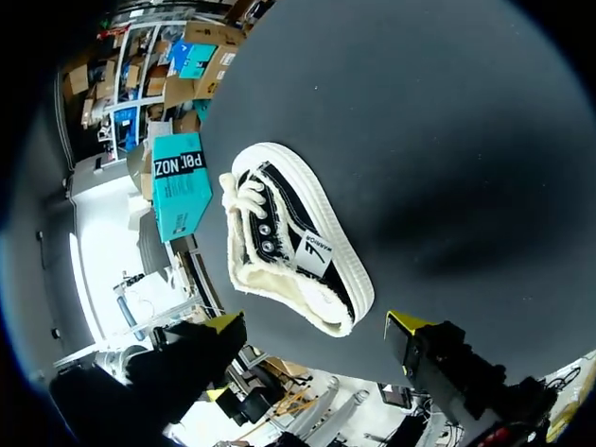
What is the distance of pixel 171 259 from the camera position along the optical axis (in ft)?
7.874

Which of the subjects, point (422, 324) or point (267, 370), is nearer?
point (422, 324)

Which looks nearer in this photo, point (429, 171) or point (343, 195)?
point (429, 171)

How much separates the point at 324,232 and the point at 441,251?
11.7 cm

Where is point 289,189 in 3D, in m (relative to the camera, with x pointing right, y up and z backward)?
(-0.009, 0.036, -0.208)

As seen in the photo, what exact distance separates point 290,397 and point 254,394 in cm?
74.1

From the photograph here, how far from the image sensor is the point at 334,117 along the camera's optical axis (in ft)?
0.615

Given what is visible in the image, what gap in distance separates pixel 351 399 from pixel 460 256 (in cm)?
209.5

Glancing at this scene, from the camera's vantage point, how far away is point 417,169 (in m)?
0.141

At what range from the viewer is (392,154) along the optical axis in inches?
6.08

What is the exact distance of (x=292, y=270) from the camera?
173 mm

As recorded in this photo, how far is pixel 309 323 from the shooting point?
0.991 feet

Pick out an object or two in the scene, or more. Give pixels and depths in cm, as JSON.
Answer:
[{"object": "shoe", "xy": [291, 242], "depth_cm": 18.9}, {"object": "teal shoebox", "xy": [182, 182], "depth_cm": 43.2}]

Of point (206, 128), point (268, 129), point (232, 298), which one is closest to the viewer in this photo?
point (268, 129)

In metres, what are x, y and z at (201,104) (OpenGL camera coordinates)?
(-0.882, 1.077, -1.395)

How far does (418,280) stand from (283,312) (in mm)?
271

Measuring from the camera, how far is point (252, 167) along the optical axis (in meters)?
0.218

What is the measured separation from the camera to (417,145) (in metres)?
0.135
